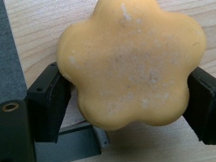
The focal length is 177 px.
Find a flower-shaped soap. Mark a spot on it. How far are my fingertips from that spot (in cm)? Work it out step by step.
Where the fingertips would meet: pixel (118, 73), depth: about 11.2 cm
Flower-shaped soap: pixel (130, 58), depth: about 6.2 cm
Forward = object depth - fingertip depth = 6.2 - 11.2 = -5.0 cm
Right of the fingertips: about 0.0 cm
Down from the fingertips: about -0.6 cm
Straight-line distance = sqrt(forward^2 + right^2 + down^2) = sqrt((-5.0)^2 + 0.0^2 + (-0.6)^2) = 5.0 cm
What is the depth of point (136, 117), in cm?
6.7
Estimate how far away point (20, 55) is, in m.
0.10
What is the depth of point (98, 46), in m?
0.06
